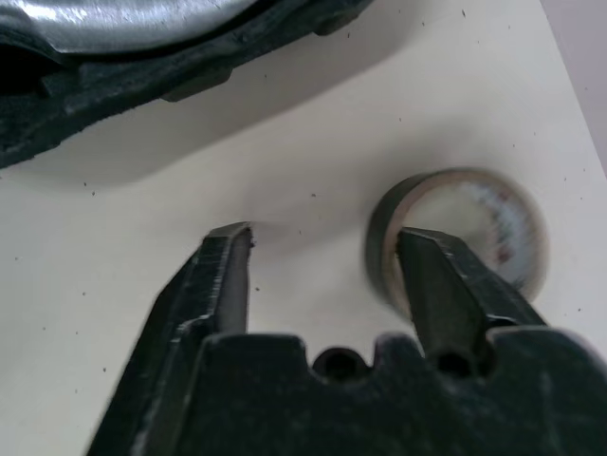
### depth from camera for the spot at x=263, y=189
Roughly 0.117 metres from the viewpoint.

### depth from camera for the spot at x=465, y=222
Roughly 0.118 metres from the viewpoint.

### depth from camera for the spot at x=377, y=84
Roughly 0.120 metres from the viewpoint.

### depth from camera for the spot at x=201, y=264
Roughly 0.078 metres from the viewpoint.

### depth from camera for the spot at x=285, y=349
Roughly 0.059 metres from the viewpoint.

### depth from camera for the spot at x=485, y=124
Roughly 0.126 metres from the viewpoint.

